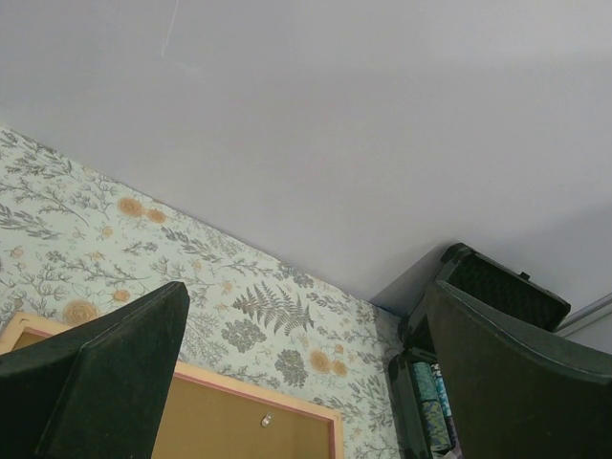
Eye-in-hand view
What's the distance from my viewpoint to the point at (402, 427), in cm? 66.9
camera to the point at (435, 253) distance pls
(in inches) 30.1
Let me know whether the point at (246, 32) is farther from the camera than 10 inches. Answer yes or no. yes
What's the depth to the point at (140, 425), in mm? 107
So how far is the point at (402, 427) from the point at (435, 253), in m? 0.309
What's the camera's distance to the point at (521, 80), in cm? 54.4
